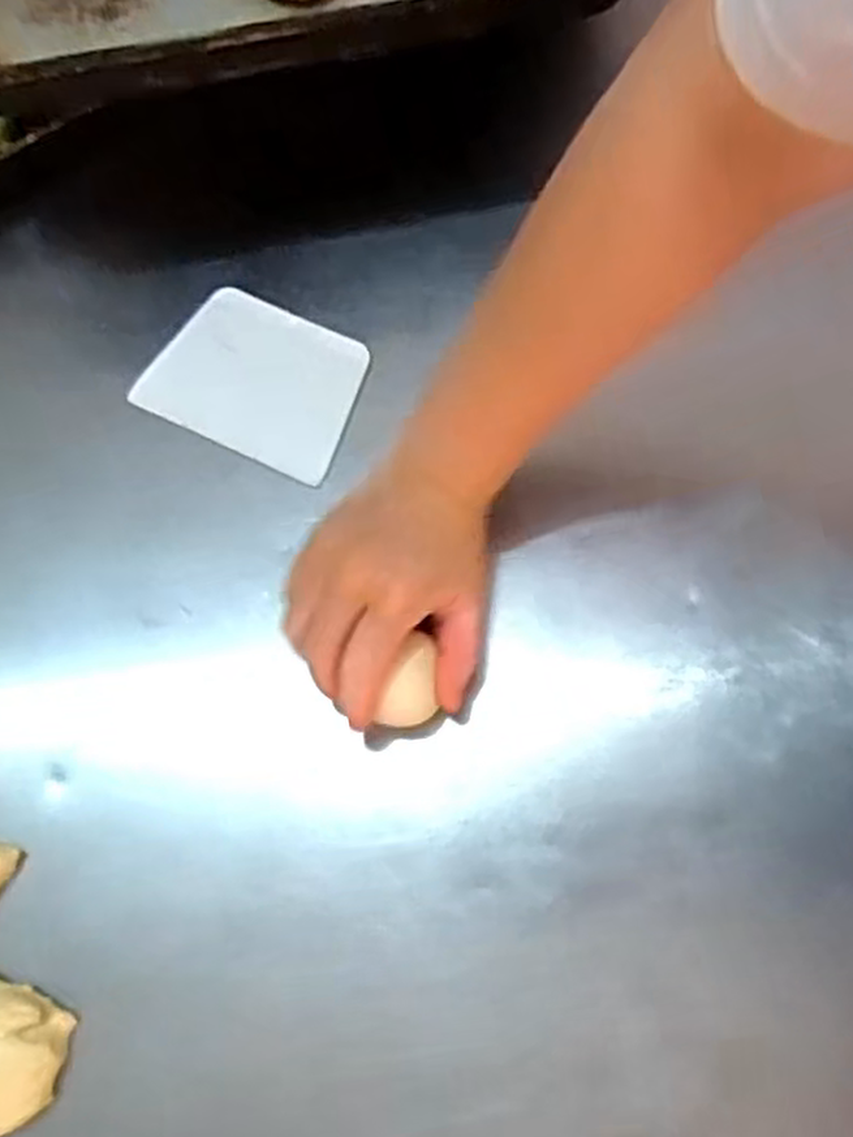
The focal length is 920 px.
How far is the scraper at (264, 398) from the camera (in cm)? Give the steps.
Edges: (167, 343), (347, 426)
Real span ≈ 12.1 cm
Span in pixels = √((347 - 167)² + (426 - 343)²) = 198 px
Distance = focal length × real span / span in pixels = 920 × 12.1 / 198 = 56.2 cm
